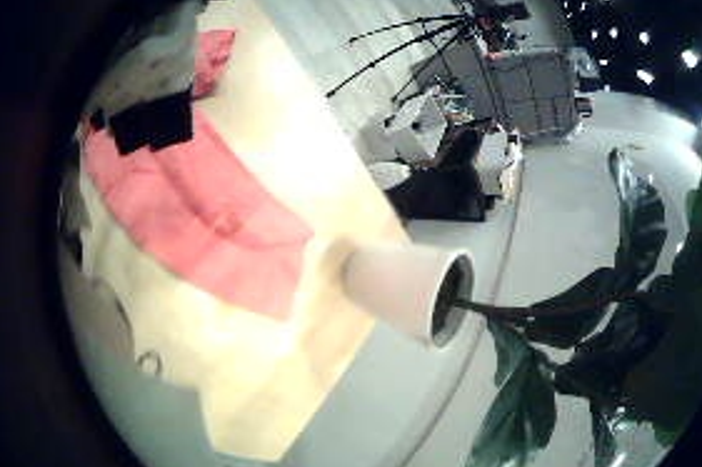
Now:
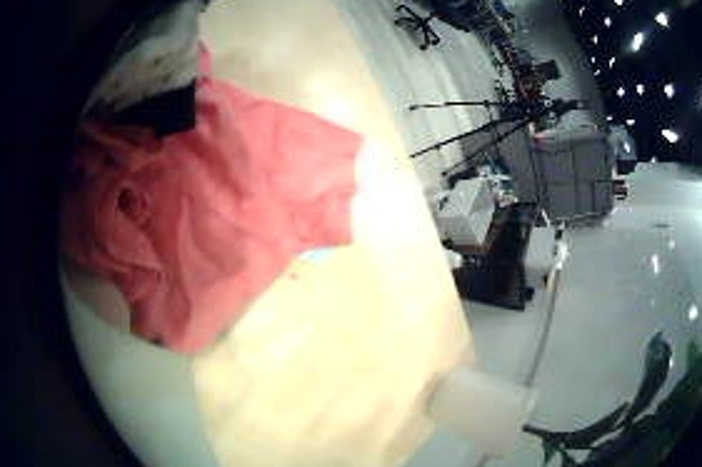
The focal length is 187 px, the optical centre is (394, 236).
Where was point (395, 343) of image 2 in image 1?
[268, 179]
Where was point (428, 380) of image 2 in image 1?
[331, 244]
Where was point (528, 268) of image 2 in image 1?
[480, 172]
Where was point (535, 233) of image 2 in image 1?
[488, 139]
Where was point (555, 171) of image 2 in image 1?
[512, 87]
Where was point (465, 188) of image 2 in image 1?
[411, 105]
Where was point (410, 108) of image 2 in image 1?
[351, 41]
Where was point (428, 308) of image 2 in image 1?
[308, 152]
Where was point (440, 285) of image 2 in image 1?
[324, 134]
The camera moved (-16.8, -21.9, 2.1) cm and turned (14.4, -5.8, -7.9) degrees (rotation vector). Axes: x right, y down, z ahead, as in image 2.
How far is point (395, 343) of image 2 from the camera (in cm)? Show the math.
Same point in image 1: (268, 179)
Lens distortion: too large to triangulate
Depth by eye ~ 27.6 cm
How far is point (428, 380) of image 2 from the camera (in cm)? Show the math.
Same point in image 1: (331, 244)
Lens distortion: too large to triangulate
Depth by eye ~ 33.6 cm
